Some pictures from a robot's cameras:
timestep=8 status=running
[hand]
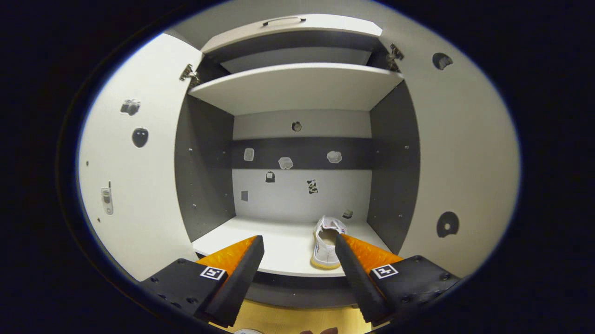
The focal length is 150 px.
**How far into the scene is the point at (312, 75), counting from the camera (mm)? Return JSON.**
{"value_mm": 263}

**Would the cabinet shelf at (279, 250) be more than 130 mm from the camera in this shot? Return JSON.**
{"value": true}

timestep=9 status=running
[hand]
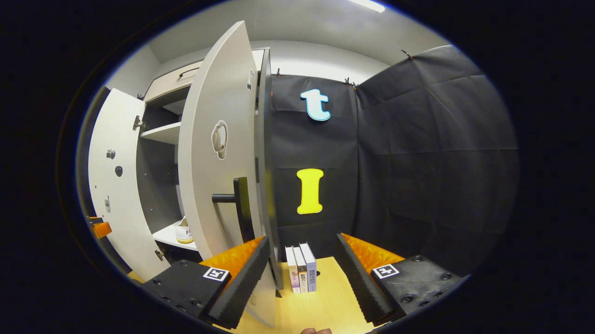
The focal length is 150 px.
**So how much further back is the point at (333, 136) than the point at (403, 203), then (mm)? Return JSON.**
{"value_mm": 308}

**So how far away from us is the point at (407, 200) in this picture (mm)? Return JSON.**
{"value_mm": 617}

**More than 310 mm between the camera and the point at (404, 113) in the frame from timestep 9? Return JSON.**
{"value": true}

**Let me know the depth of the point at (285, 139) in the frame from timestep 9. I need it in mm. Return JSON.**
{"value_mm": 871}

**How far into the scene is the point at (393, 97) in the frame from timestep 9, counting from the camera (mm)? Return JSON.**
{"value_mm": 649}

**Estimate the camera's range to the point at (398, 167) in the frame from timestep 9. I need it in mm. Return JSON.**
{"value_mm": 690}

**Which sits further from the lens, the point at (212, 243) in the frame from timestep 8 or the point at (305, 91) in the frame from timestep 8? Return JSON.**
{"value": "point at (305, 91) in the frame from timestep 8"}

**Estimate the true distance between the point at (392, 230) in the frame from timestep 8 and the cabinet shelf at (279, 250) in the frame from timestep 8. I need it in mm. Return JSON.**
{"value_mm": 276}

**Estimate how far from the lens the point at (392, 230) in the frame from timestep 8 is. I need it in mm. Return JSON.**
{"value_mm": 277}

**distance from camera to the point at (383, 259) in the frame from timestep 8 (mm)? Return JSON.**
{"value_mm": 79}

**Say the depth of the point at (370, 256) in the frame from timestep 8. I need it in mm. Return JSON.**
{"value_mm": 87}

